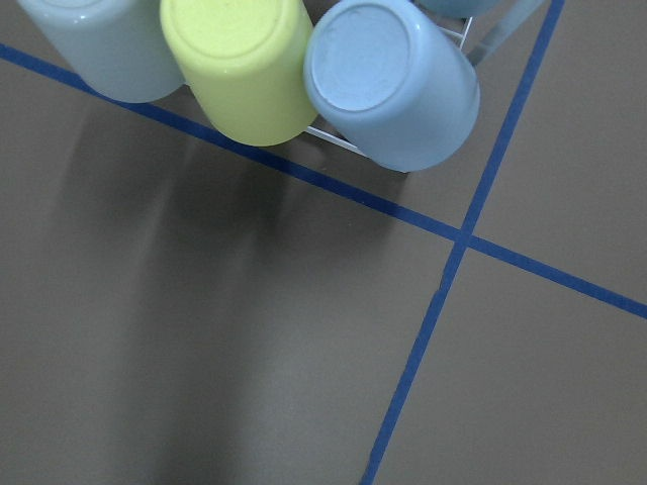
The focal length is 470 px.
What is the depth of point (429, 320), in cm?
35.6
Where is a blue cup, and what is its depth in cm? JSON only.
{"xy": [389, 81], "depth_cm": 18.6}
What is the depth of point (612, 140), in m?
0.361
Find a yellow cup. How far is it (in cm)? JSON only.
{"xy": [243, 67], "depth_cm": 18.7}
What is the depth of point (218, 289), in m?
0.346
